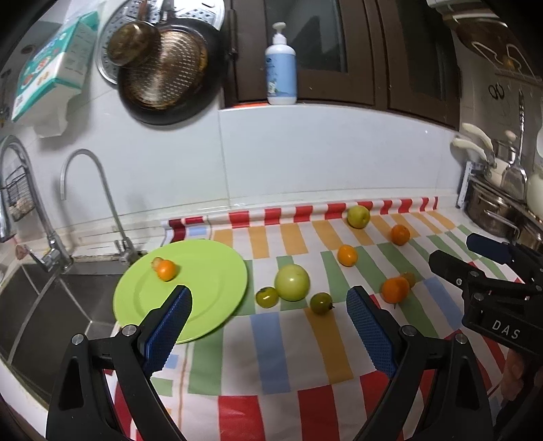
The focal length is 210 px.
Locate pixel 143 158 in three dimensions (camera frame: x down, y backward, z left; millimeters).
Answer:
(-153, -364, 264)

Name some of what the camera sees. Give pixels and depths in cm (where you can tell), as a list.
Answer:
- pan (166, 74): 25.0 cm
- steel sink (40, 305)
- large green fruit (291, 282): 25.8 cm
- soap bottle (280, 68): 30.9 cm
- green plate (203, 288): 29.3 cm

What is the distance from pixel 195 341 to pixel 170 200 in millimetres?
314

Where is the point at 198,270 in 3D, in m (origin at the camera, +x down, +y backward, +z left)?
(0.065, -0.329, 0.116)

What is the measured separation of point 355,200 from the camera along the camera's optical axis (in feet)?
1.461

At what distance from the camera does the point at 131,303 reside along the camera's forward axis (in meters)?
0.252

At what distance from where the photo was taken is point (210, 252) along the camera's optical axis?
352 millimetres

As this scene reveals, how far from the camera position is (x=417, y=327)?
0.659 feet

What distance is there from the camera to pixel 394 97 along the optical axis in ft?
1.286

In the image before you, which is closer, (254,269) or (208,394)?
(208,394)

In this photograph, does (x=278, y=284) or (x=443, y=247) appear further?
(x=443, y=247)

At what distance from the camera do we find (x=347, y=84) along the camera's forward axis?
381 mm

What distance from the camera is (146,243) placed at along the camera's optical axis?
16.52 inches

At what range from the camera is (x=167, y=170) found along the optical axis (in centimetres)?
38.6

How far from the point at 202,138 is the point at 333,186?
0.295 meters

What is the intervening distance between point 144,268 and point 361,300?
353 millimetres

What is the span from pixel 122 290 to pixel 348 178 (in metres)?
0.499

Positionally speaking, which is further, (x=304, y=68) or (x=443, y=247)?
(x=304, y=68)
